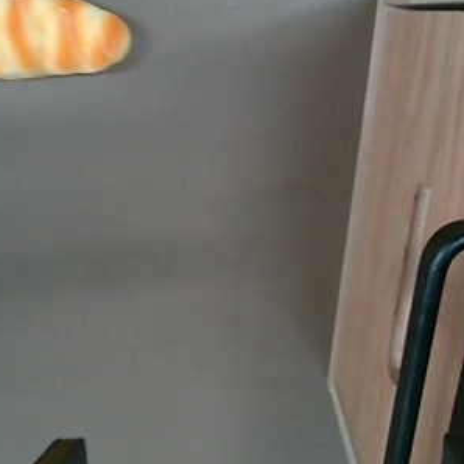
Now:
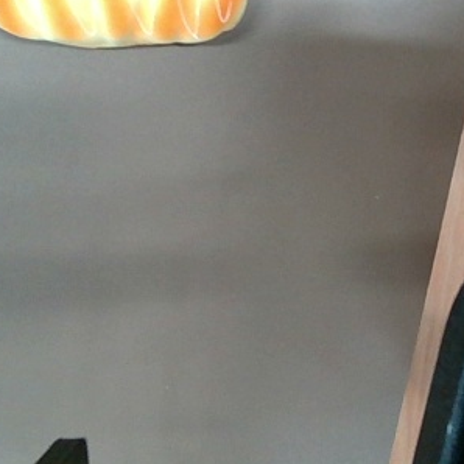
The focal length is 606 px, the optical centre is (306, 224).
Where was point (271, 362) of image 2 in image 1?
[179, 328]
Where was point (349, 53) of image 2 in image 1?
[219, 76]
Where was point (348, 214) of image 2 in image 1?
[231, 204]
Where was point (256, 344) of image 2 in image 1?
[164, 314]
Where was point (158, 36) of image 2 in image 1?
[59, 69]
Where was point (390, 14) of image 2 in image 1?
[249, 44]
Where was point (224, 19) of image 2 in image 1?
[110, 54]
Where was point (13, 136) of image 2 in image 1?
out of view
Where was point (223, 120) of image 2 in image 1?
[122, 132]
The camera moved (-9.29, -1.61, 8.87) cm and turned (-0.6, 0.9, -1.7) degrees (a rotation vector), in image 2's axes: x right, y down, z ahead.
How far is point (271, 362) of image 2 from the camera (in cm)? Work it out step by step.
Match in image 1: (179, 328)
Lens distortion: small
Without the rotation = (179, 328) rotated by (0.6, -0.9, 1.7) degrees = (166, 318)
Shift in x = 166 - 271 = -105 px
Pixels from centre = 166 - 306 = -140 px
Depth = (focal length * move right - pixels from centre * move ahead) / shift = (606 * (-9.29) - (-140) * 8.87) / (-105) = (-5629.74 - (-1241.8)) / (-105) = -4387.94 / (-105) = 41.8 cm
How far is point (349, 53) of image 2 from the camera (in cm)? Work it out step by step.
Match in image 1: (219, 76)
Lens distortion: small
Without the rotation = (219, 76) rotated by (0.6, -0.9, 1.7) degrees = (214, 66)
Shift in x = 214 - 349 = -135 px
Pixels from centre = 214 - 306 = -92 px
Depth = (focal length * move right - pixels from centre * move ahead) / shift = (606 * (-9.29) - (-92) * 8.87) / (-135) = (-5629.74 - (-816.04)) / (-135) = -4813.7 / (-135) = 35.7 cm
